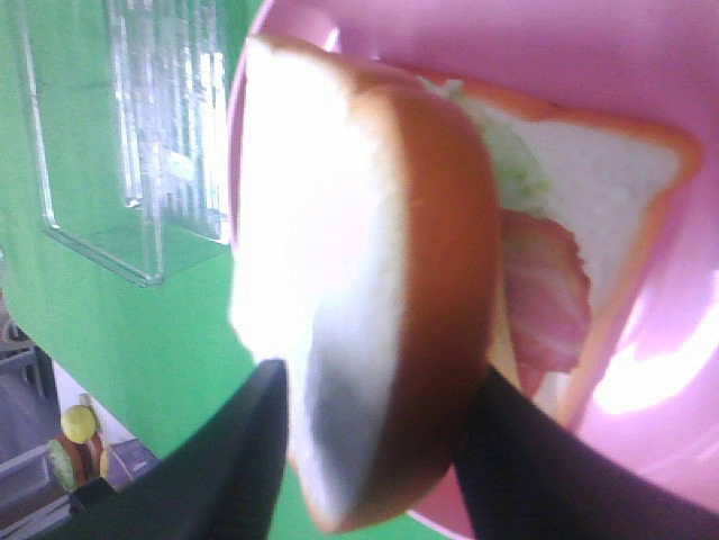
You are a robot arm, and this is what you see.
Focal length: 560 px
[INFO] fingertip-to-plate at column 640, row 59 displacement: 0.07 m right, 0.07 m up, 0.05 m forward.
